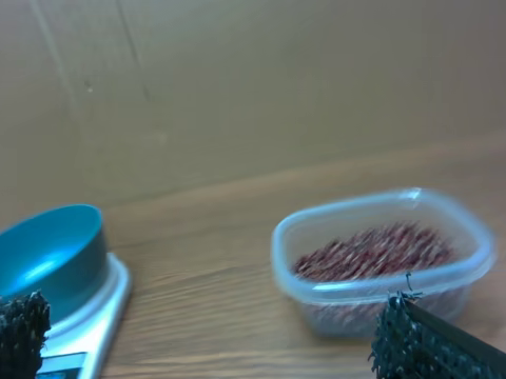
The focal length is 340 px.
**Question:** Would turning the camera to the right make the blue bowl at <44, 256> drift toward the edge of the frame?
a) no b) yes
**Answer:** b

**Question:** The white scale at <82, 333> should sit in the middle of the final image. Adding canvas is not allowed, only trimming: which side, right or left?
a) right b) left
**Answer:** a

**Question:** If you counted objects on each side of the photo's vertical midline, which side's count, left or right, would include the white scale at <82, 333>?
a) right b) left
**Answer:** b

